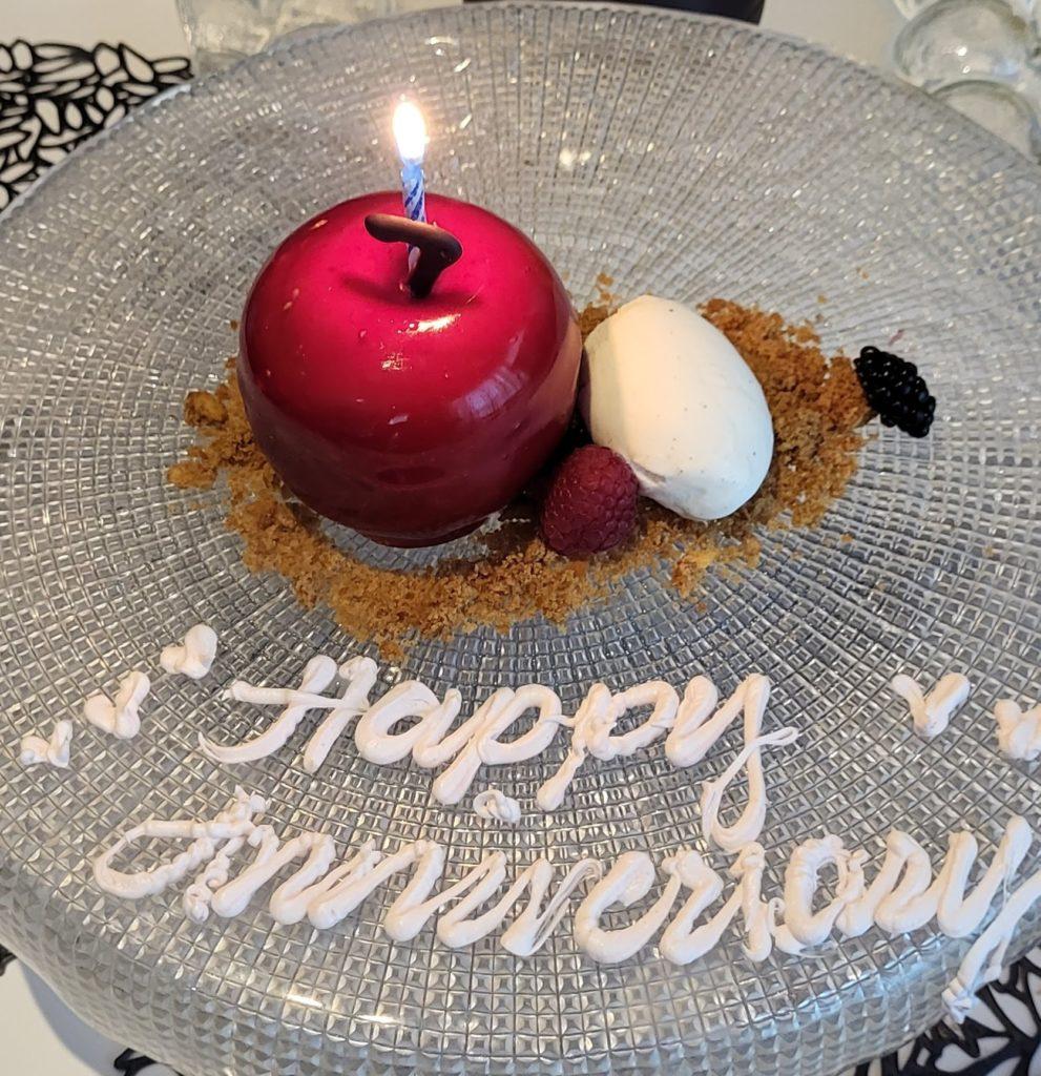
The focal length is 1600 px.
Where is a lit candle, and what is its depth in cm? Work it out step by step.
Location: (411, 159)
Opposite edges: (407, 101), (416, 220)
Size in the image = √((416 - 407)² + (220 - 101)²) = 119 px
Actual size ≈ 2.4 cm
Distance = focal length × actual size / size in the image = 1600 × 2.4 / 119 = 32.3 cm
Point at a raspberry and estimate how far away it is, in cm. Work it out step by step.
Location: (589, 502)
Opposite edges: (568, 555), (612, 452)
Size in the image = √((612 - 568)² + (555 - 452)²) = 112 px
Actual size ≈ 2.4 cm
Distance = focal length × actual size / size in the image = 1600 × 2.4 / 112 = 34.3 cm
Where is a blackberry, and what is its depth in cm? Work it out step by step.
Location: (896, 391)
Opposite edges: (861, 350), (929, 432)
Size in the image = √((929 - 861)² + (432 - 350)²) = 107 px
Actual size ≈ 2.4 cm
Distance = focal length × actual size / size in the image = 1600 × 2.4 / 107 = 35.9 cm
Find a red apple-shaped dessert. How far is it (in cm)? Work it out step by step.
Location: (407, 370)
Opposite edges: (242, 345), (571, 396)
Size in the image = √((571 - 242)² + (396 - 345)²) = 333 px
Actual size ≈ 6.7 cm
Distance = focal length × actual size / size in the image = 1600 × 6.7 / 333 = 32.2 cm
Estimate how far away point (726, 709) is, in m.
0.33
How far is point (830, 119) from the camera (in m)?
0.41
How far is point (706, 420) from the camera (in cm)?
34.3
